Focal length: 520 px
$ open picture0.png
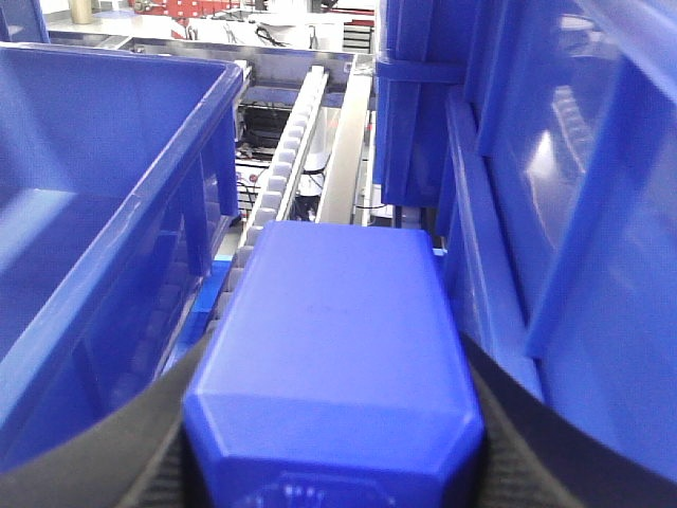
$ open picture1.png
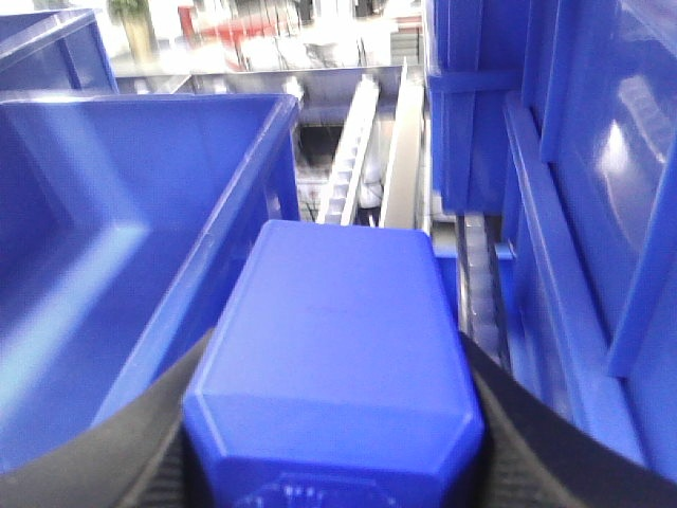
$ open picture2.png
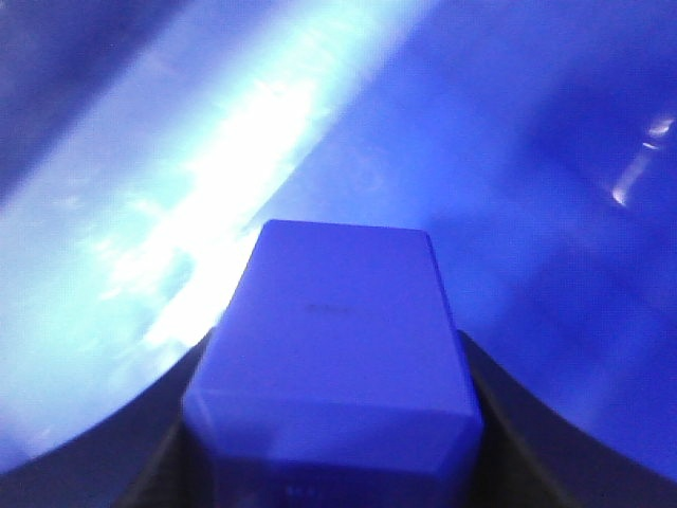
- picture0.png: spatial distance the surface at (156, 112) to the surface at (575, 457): 56 centimeters.
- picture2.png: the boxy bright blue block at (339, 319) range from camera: 10 centimeters.
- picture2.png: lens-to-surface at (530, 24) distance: 26 centimeters.
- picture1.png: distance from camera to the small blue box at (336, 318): 10 centimeters.
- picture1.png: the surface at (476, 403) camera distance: 8 centimeters.
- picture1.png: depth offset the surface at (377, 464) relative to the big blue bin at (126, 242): -56 centimeters.
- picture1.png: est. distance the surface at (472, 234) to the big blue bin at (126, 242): 41 centimeters.
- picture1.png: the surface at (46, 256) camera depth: 62 centimeters.
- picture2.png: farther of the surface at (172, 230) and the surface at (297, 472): The surface at (172, 230).
